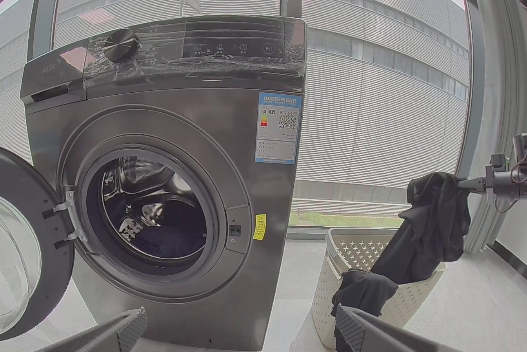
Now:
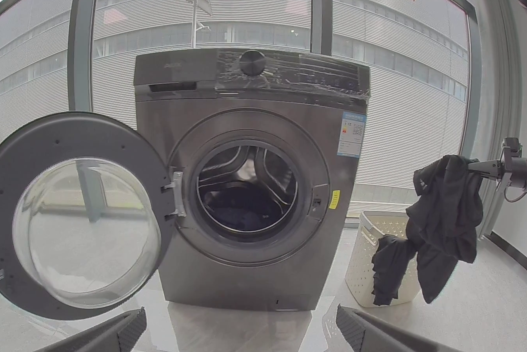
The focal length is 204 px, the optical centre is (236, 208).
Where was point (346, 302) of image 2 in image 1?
[309, 338]
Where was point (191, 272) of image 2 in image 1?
[110, 300]
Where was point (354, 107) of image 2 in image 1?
[276, 84]
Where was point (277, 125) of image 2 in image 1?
[163, 125]
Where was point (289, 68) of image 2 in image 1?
[169, 40]
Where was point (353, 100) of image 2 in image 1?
[271, 72]
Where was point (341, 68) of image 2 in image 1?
[252, 26]
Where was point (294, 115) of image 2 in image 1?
[182, 107]
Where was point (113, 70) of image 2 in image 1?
hidden
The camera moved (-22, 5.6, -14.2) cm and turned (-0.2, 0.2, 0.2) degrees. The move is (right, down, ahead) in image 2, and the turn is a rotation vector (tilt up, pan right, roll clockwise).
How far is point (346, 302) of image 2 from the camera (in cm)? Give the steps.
Match in image 1: (309, 338)
Lens distortion: too large to triangulate
Depth ≈ 75.2 cm
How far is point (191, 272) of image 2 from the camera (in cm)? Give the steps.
Match in image 1: (110, 300)
Lens distortion: too large to triangulate
Depth ≈ 65.1 cm
